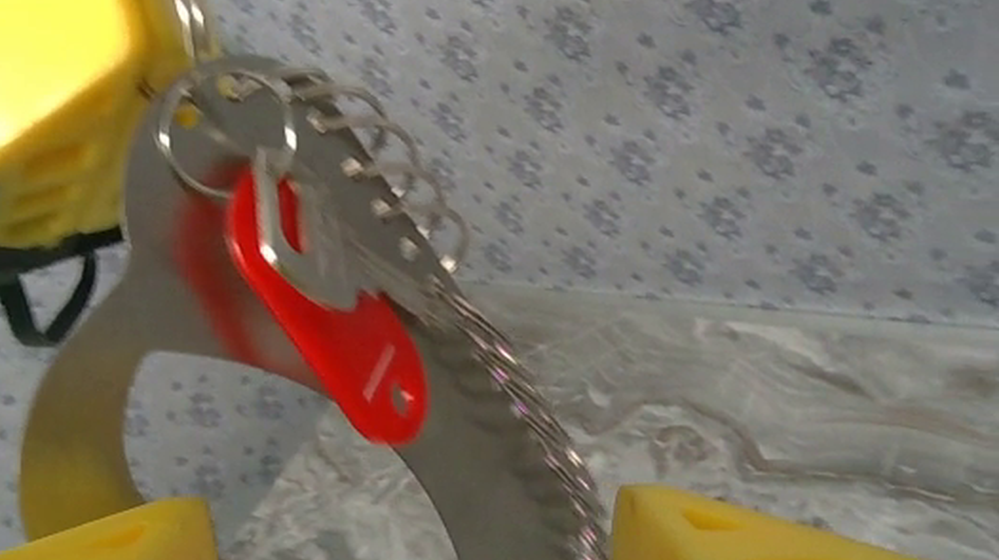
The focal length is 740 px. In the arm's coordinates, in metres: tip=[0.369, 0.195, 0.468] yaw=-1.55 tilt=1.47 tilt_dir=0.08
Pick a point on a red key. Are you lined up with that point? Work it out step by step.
Red key: at (335, 333)
Going straight down, the gripper lands: below the image
Error right in the image ≈ 0.001 m
Error up in the image ≈ 0.017 m
Image right, in the arm's axes = (cos(yaw), sin(yaw)) = (cos(-1.55), sin(-1.55)) = (0.021, -1.000)
Image up, in the arm's axes = (-sin(yaw), cos(yaw)) = (1.000, 0.021)
Move = error right * image right + error up * image up = 0.001 * (0.021, -1.000) + 0.017 * (1.000, 0.021) = (0.017, -0.001) m
Goal = tip + move = (0.369, 0.195) + (0.017, -0.001) = (0.386, 0.194) m
Distance to move = sqrt(0.017^2 + (-0.001)^2) = 0.017 m
Lined up (within 0.02 m)? 0.017 < 0.02, so yes
